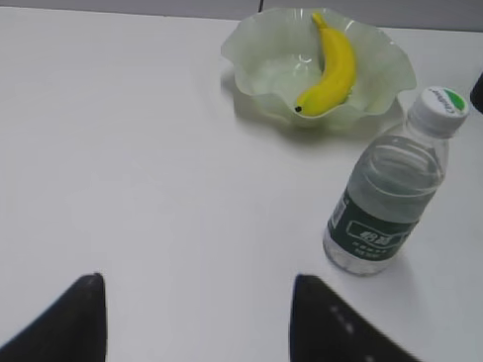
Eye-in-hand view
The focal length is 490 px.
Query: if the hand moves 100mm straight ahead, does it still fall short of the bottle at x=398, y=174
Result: Yes
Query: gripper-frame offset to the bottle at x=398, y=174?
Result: 141mm to the right, 42mm down and 216mm forward
